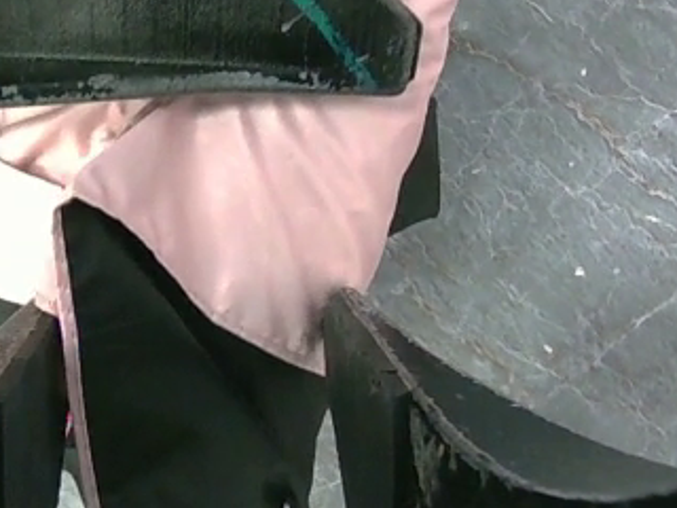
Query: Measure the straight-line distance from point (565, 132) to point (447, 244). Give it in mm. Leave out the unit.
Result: 51
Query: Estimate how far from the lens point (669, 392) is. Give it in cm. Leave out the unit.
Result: 27.4
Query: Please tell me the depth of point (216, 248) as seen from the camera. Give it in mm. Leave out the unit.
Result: 134
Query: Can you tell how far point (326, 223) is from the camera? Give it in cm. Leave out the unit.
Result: 14.1
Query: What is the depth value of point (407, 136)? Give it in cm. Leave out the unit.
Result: 14.4
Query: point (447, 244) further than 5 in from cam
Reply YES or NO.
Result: YES
